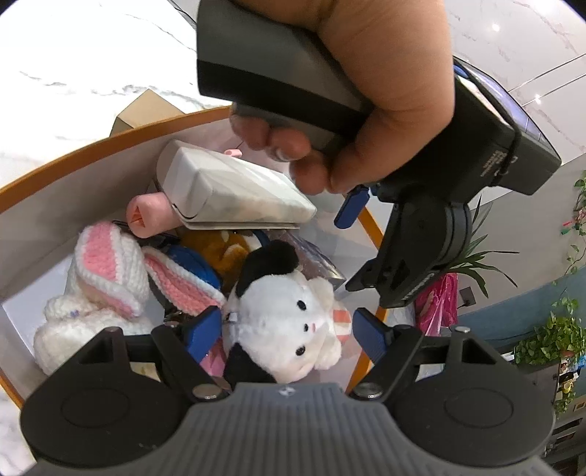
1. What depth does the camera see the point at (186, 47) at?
0.371 metres
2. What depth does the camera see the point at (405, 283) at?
0.139 metres
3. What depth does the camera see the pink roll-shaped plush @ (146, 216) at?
0.156 metres
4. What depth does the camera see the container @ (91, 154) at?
0.113 metres
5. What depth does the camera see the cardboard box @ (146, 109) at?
0.223 metres
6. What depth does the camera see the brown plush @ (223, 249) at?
0.194 metres
